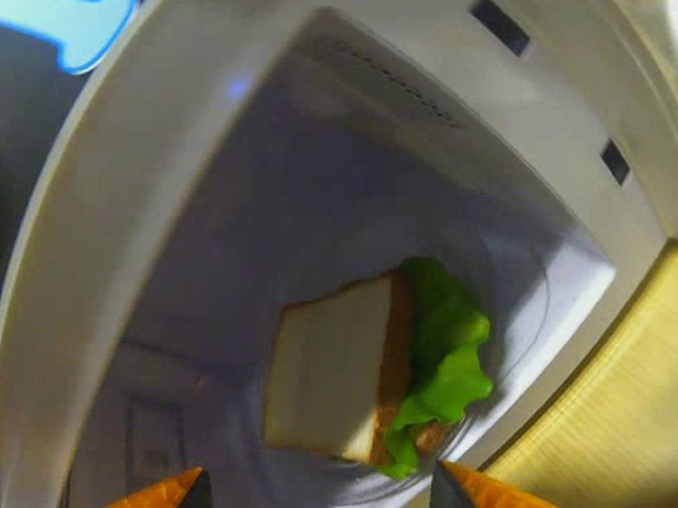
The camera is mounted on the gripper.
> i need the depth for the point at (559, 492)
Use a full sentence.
The point at (559, 492) lies at roughly 17.3 centimetres from the camera.
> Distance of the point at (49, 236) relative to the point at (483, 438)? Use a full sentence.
The estimated distance from the point at (49, 236) to the point at (483, 438) is 21.5 centimetres.
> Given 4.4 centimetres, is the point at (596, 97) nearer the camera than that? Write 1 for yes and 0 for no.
0
